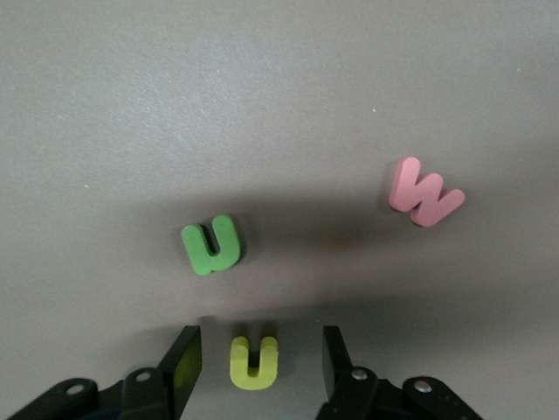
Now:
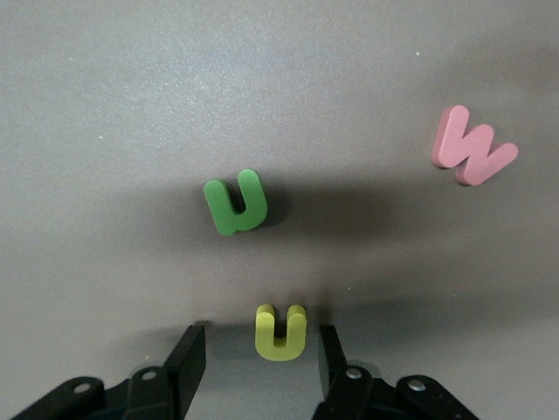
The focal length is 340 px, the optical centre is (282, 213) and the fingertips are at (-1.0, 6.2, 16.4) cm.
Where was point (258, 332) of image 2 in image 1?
[233, 363]
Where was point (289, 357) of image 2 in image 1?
[262, 386]
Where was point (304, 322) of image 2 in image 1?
[275, 353]
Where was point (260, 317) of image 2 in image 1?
[234, 349]
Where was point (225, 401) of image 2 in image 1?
out of view
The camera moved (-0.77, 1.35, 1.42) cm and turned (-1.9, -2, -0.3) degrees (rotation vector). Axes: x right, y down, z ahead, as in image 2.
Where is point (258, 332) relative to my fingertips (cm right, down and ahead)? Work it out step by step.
Match in image 1: (233, 363)
Lens distortion: small
Without the rotation = (233, 363) rotated by (1.9, 2, 0.3) degrees = (245, 349)
Parallax in y = 349 − 332 = 17 px
Pixels from centre = 349 − 213 = 136 px
Depth = (focal length × move down − pixels from centre × move ahead) ÷ parallax = (340 × 1.35 − 136 × 1.42) ÷ 17 = (459 − 193.12) ÷ 17 = 265.88 ÷ 17 = 15.6 cm
Right of the camera = (x − centre x) × depth ÷ focal length = (258 − 282) × 15.6 ÷ 340 = -1.1 cm
Down from the camera = (y − centre y) × depth ÷ focal length = (332 − 213) × 15.6 ÷ 340 = 5.5 cm
Offset = (right, down, depth) − fingertips = (-1.1, 5.5, 15.6) − (-1.0, 6.2, 16.4) = (-0.1, -0.7, -0.8) cm
Between the fingers? yes
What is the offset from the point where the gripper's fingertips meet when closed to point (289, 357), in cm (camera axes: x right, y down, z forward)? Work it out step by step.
Match in image 1: (262, 386)
Lens distortion: small
Without the rotation = (262, 386) rotated by (1.9, 2, 0.3) degrees = (273, 372)
Parallax in x = 273 − 289 = -16 px
Pixels from centre = 273 − 282 = -9 px
Depth = (focal length × move right − pixels from centre × move ahead) ÷ parallax = (340 × (-0.77) − (-9) × 1.42) ÷ (-16) = (-261.8 − (-12.78)) ÷ (-16) = -249.02 ÷ (-16) = 15.6 cm
Right of the camera = (x − centre x) × depth ÷ focal length = (289 − 282) × 15.6 ÷ 340 = 0.3 cm
Down from the camera = (y − centre y) × depth ÷ focal length = (357 − 213) × 15.6 ÷ 340 = 6.6 cm
Offset = (right, down, depth) − fingertips = (0.3, 6.6, 15.6) − (-1.0, 6.2, 16.4) = (1.3, 0.4, -0.8) cm
Between the fingers? yes
